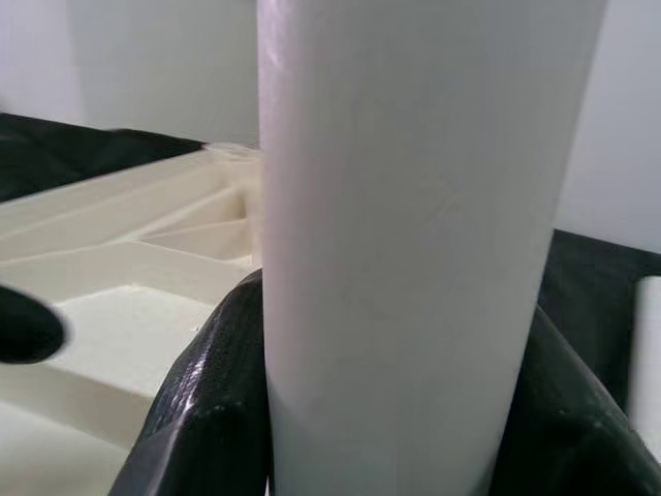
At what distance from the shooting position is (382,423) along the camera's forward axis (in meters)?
0.06

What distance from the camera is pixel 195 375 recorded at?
0.189ft

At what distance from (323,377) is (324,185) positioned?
0.03 meters

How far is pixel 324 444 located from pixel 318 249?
2.7 centimetres

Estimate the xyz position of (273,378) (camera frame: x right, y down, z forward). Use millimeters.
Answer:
(-8, 19, 59)

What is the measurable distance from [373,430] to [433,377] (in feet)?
0.04

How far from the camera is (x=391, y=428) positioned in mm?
55

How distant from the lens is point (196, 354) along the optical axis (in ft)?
0.20

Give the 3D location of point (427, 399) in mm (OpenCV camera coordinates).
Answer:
(12, 20, 54)

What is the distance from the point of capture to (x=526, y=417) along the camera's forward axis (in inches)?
2.21

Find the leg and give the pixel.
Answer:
(423, 239)

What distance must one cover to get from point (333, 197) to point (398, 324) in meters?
0.02

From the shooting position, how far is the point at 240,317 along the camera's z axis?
0.07 meters

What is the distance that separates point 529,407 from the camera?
5.6 centimetres

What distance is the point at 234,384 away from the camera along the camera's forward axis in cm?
5.6
